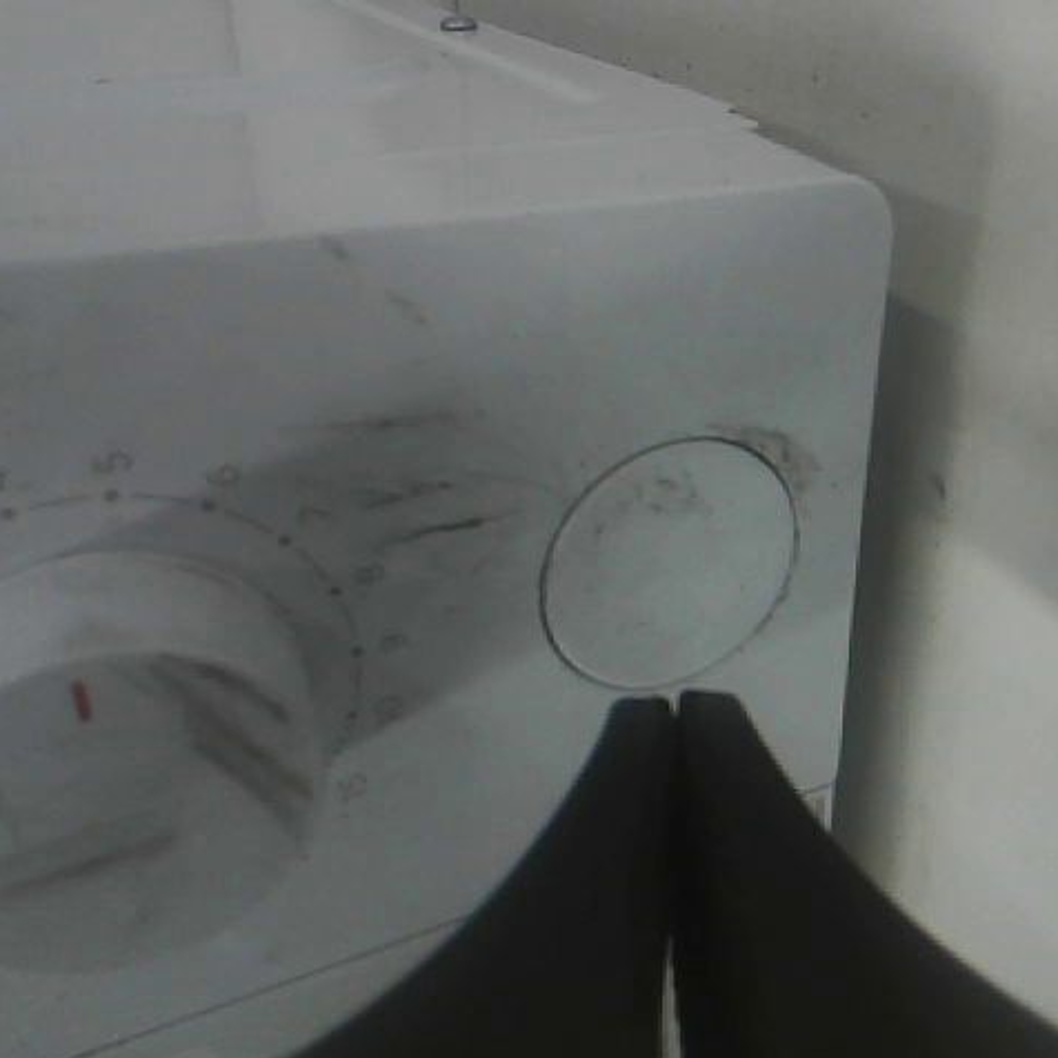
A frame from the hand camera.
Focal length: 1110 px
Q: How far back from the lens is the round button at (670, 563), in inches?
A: Around 5.4in.
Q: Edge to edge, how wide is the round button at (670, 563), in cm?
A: I'd say 3.5cm.
